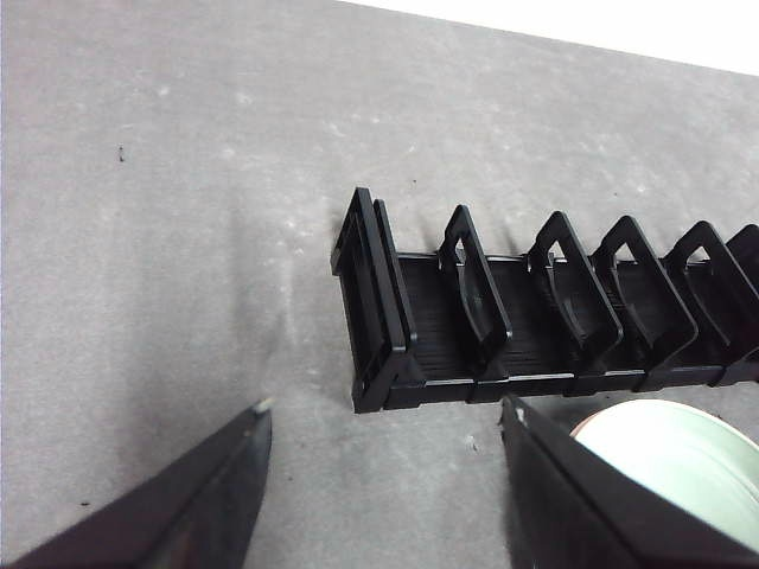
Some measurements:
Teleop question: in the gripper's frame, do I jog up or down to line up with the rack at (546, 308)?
Down
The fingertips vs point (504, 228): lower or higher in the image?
Lower
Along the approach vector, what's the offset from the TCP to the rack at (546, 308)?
28.1 centimetres
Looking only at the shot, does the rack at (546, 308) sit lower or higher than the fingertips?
Higher
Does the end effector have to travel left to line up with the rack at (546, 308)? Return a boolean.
False
